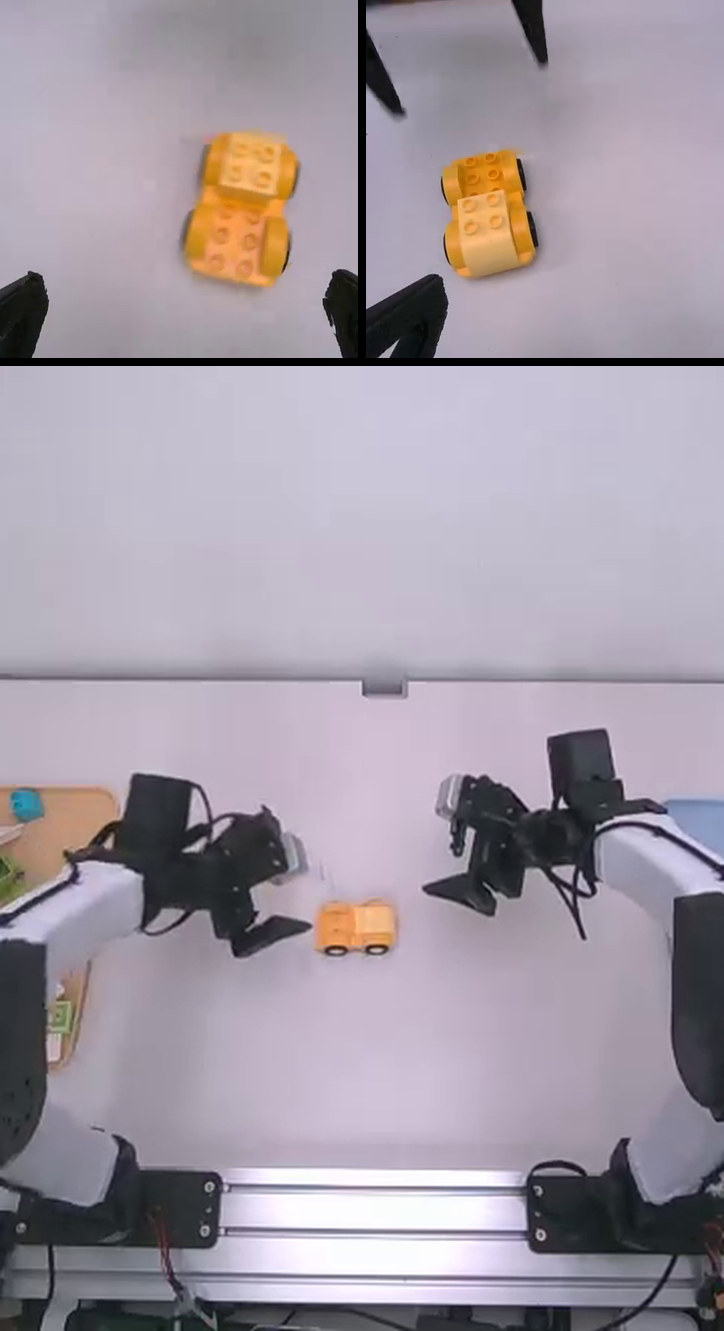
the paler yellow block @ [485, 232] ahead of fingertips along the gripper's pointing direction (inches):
3
